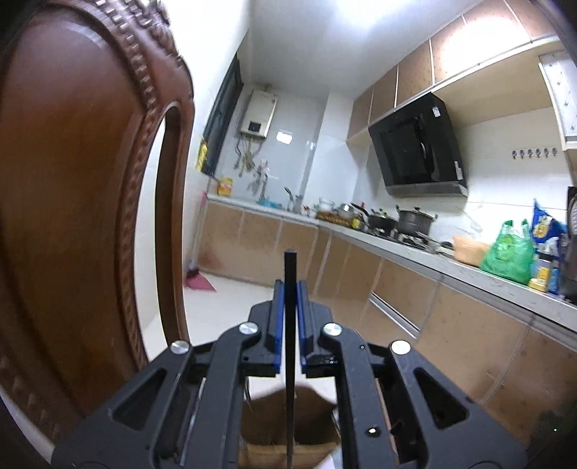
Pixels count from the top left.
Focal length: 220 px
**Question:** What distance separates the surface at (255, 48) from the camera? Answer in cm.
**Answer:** approx. 165.4 cm

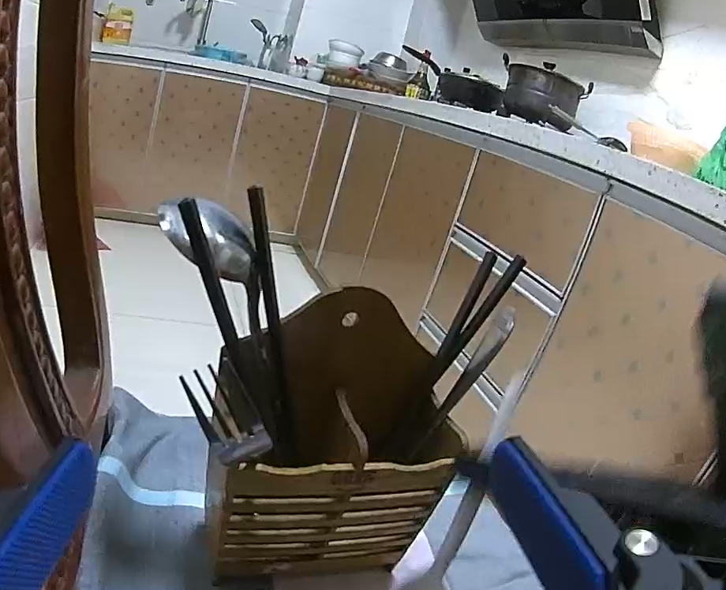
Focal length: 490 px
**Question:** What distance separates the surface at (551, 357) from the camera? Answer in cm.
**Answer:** approx. 84.6 cm

